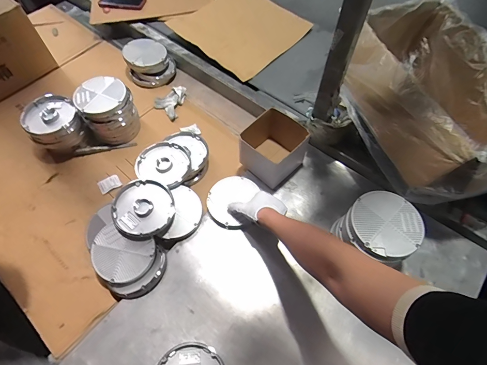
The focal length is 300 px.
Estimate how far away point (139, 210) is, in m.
0.697
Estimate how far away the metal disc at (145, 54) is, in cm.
103.9
